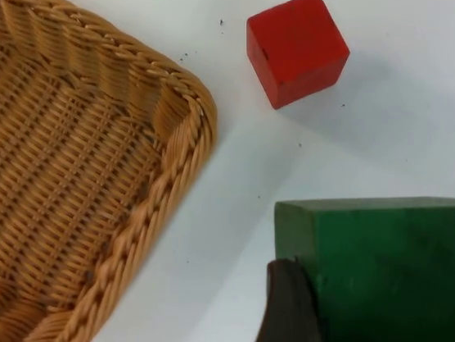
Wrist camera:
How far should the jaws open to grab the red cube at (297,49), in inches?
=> Approx. 2.5 inches
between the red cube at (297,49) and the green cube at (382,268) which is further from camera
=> The red cube
